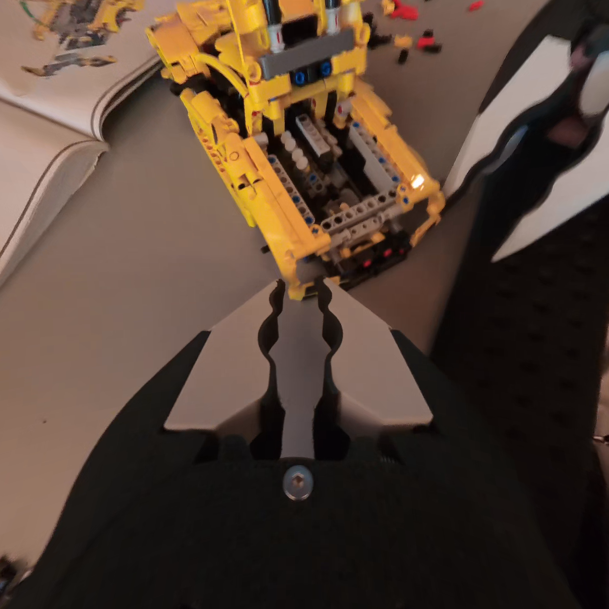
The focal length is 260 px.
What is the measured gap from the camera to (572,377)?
6.37 inches

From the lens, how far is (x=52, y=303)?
17.3 centimetres

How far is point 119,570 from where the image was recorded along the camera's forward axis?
0.130ft

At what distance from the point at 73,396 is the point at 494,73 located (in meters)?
0.452

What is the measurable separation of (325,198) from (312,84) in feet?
0.209

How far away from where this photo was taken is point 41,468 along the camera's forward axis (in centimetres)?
14.9

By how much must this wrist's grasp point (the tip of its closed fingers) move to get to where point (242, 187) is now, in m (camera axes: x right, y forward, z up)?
(-0.039, 0.008, 0.059)

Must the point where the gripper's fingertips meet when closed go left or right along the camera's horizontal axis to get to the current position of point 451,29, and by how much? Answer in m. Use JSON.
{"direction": "right", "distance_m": 0.154}

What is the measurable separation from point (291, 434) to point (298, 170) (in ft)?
0.566

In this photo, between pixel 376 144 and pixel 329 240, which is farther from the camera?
pixel 376 144

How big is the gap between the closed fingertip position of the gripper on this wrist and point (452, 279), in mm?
122

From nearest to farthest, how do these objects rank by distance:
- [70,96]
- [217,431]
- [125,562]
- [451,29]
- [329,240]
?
[125,562] < [217,431] < [329,240] < [70,96] < [451,29]

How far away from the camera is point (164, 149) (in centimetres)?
21.0

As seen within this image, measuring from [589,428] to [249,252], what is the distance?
245 mm

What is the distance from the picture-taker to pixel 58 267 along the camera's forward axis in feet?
0.590

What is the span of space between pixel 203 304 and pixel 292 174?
10.9 cm

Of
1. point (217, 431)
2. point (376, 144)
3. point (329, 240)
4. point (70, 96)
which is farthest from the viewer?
point (70, 96)

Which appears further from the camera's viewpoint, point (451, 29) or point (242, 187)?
point (451, 29)

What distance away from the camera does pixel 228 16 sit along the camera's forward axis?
0.185 metres

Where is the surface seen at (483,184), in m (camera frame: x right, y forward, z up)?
(0.155, 0.221, 0.104)

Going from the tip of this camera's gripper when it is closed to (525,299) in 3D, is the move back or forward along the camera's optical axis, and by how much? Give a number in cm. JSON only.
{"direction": "forward", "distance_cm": 2.2}

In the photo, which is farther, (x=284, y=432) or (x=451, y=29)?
(x=451, y=29)

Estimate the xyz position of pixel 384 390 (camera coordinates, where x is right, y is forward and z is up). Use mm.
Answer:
(23, 72, -24)

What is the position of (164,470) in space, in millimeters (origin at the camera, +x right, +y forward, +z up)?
(-30, 55, -36)

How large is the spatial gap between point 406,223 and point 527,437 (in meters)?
0.162

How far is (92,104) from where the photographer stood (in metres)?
0.191

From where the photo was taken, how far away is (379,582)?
39mm
